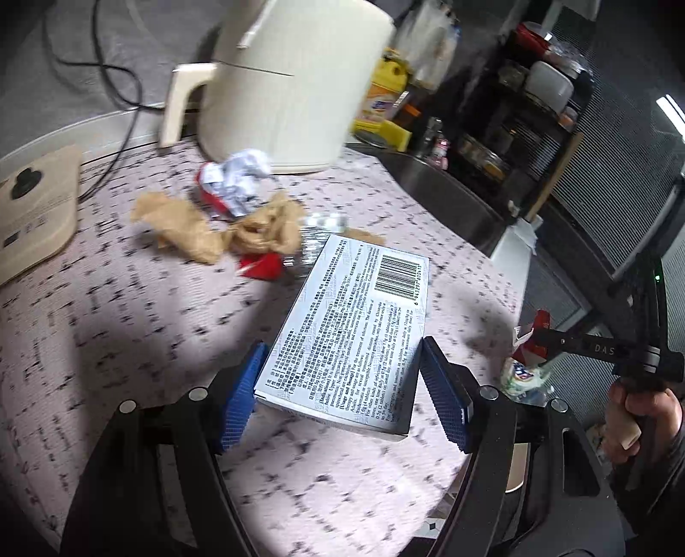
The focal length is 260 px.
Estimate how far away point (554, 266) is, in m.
0.727
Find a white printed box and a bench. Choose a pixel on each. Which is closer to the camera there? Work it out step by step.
White printed box: pixel (349, 338), depth: about 11.3 cm
Bench: pixel (128, 325), depth: about 13.6 cm
Comparison: 11.3 < 13.6
Closer to the camera: white printed box
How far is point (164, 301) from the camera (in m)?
0.160
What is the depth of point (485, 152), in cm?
58.8
